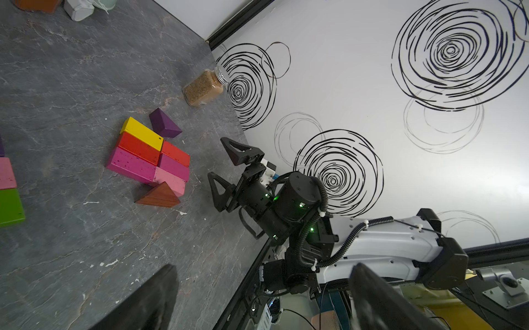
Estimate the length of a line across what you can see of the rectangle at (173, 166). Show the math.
Real size ≈ 6.0 cm
Endpoints: (159, 159), (189, 175)
Apparent size = √((189 - 159)² + (175 - 159)²) = 34 px
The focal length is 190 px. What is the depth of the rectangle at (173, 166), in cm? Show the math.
Distance from the camera = focal length × real size / apparent size = 190 × 6.0 / 34 = 33.5 cm
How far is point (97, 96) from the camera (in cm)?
27.9
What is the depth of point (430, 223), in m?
0.323
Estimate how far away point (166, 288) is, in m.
0.085
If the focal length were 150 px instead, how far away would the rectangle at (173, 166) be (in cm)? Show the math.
Distance from the camera = focal length × real size / apparent size = 150 × 6.0 / 34 = 26.5 cm
